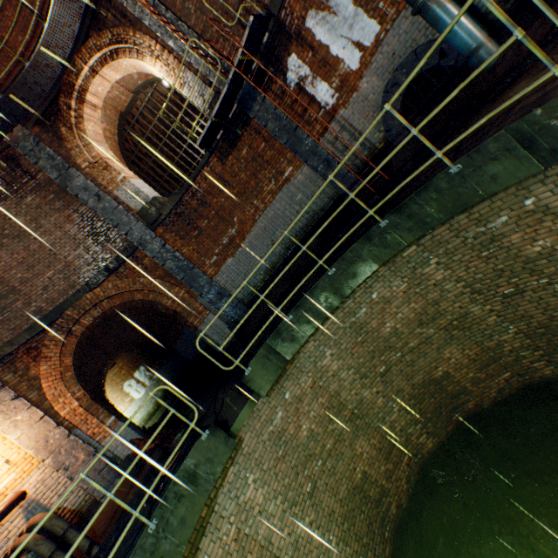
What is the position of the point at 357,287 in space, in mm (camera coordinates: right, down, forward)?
(1746, 185, 6242)

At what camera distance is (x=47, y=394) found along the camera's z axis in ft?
22.9

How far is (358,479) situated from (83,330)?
839 cm

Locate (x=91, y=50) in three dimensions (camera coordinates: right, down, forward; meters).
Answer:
(-5.69, -6.97, 8.49)

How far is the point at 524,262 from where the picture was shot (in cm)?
468

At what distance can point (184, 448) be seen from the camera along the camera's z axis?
18.4ft

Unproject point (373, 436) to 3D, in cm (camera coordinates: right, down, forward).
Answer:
(230, 382, 678)

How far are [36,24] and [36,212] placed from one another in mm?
5694

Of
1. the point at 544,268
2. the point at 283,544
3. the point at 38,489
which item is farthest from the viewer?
the point at 38,489

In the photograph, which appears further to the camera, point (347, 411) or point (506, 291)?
point (347, 411)

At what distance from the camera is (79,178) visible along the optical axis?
894 cm

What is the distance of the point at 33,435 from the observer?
6.41m

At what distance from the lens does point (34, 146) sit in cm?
880

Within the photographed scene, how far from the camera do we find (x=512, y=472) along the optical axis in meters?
7.04

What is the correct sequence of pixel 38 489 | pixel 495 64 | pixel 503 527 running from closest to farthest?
pixel 495 64, pixel 38 489, pixel 503 527

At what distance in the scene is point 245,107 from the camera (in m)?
8.04

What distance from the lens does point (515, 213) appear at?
4195mm

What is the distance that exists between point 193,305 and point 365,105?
7.61 m

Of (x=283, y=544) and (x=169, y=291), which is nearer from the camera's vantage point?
(x=283, y=544)

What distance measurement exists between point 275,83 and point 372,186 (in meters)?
3.87

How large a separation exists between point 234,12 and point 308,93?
7.80 feet

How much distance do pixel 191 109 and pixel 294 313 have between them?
47.6 ft

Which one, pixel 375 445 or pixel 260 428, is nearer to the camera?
pixel 260 428
